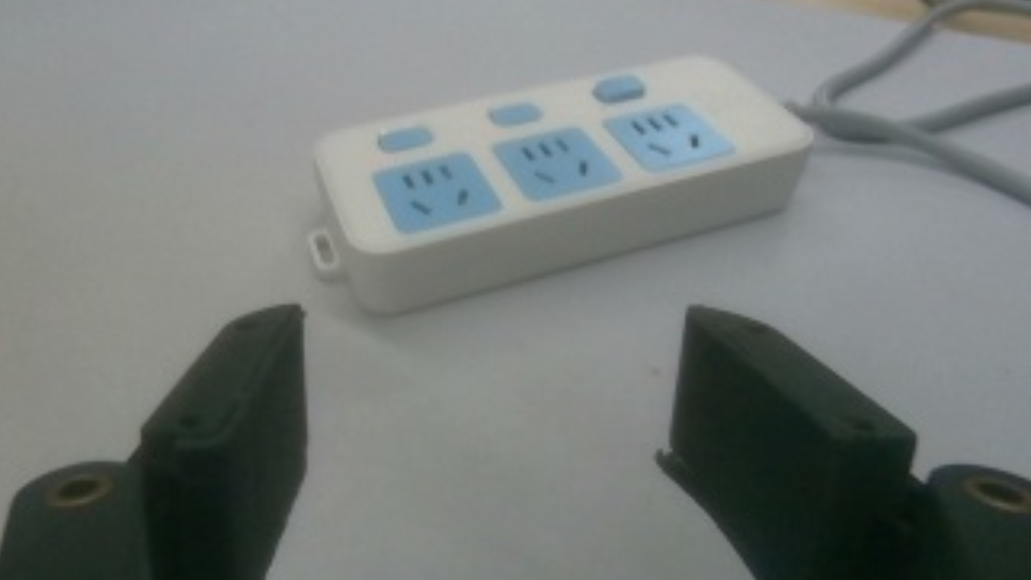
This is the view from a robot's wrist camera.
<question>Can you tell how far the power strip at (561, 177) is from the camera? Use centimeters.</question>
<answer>I'd estimate 22.5 centimeters.</answer>
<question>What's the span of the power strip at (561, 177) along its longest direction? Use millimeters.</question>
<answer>Somewhere around 176 millimeters.</answer>
